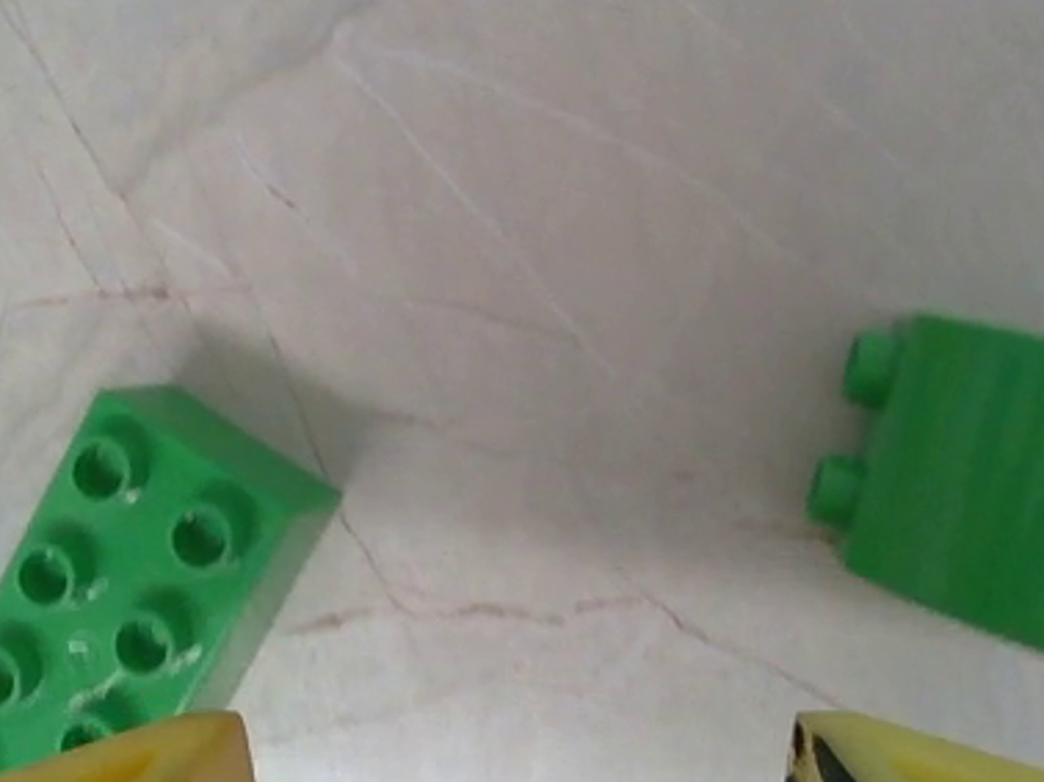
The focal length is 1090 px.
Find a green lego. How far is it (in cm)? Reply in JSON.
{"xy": [1026, 487], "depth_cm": 11.1}
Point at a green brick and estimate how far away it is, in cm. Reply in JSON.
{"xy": [167, 542], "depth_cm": 13.6}
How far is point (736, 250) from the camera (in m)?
0.144
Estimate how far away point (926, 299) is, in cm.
13.9
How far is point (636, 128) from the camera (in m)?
0.146
